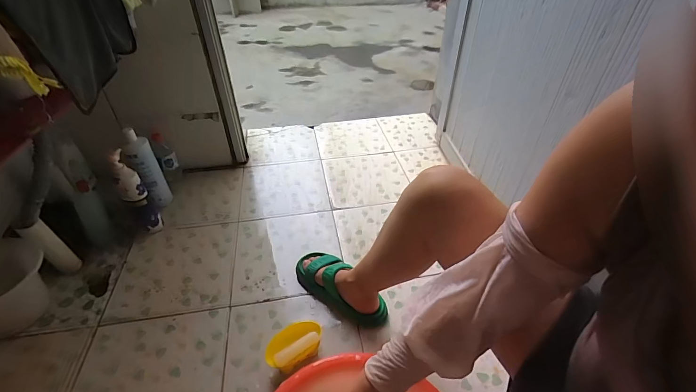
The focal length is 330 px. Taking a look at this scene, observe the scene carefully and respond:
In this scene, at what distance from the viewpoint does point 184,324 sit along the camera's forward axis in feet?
2.547

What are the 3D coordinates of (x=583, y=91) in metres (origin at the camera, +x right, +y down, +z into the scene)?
(0.439, -0.195, 0.608)

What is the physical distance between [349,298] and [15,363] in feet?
2.387

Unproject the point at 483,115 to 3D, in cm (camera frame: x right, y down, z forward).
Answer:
(40.3, -24.0, 96.7)

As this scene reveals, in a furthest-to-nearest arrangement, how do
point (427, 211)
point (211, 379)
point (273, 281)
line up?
point (273, 281), point (211, 379), point (427, 211)

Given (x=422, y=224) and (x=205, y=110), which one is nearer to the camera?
(x=422, y=224)

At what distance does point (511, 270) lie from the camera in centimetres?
32.6

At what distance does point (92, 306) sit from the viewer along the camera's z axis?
0.811 m

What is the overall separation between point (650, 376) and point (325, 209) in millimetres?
901

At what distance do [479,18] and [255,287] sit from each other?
1.006 meters

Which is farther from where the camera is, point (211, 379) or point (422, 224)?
point (211, 379)

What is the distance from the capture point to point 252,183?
1185 mm

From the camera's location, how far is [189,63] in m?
1.025

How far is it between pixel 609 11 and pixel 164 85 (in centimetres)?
113.3

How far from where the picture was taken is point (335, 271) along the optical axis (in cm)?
78.6

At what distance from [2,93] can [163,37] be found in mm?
416

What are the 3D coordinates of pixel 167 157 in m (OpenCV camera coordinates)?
(-0.635, -0.137, 1.149)

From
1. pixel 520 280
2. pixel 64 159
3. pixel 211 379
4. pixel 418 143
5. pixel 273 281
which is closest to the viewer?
pixel 520 280

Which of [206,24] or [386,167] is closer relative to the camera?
[206,24]

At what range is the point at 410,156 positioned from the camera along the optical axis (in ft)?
4.244

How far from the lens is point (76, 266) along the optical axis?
0.893 m

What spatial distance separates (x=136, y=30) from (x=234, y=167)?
517 mm

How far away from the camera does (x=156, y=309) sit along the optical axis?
0.803 m
